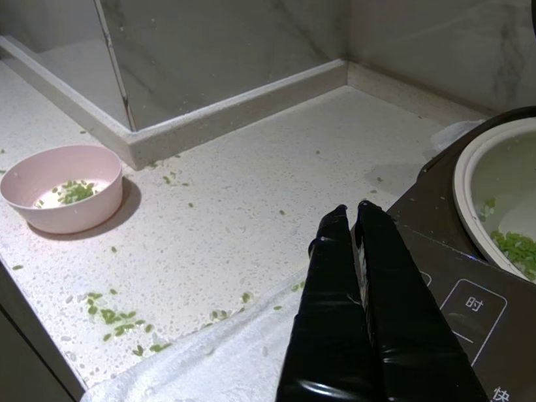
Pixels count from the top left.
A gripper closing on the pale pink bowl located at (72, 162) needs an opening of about 12 cm.
